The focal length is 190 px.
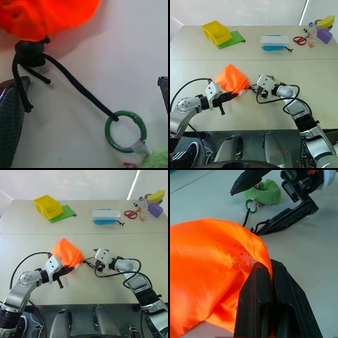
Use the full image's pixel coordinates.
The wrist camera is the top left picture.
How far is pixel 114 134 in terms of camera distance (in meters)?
0.11

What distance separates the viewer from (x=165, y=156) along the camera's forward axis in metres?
0.09

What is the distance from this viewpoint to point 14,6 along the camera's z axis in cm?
8.4

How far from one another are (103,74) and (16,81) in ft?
0.20

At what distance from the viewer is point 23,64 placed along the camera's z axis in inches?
4.07

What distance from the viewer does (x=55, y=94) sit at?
4.23 inches

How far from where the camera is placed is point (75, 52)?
126 mm

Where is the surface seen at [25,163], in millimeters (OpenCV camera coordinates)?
(-27, 37, 87)

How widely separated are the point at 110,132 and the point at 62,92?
3.6 cm

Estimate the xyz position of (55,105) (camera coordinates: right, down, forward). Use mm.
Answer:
(-16, 12, 105)

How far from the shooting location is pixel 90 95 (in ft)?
0.36

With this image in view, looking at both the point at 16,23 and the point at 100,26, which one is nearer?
the point at 16,23

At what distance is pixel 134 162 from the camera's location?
0.10 metres

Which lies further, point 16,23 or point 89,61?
point 89,61

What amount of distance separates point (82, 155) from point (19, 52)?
63 mm

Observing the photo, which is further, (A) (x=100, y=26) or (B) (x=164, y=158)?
(A) (x=100, y=26)
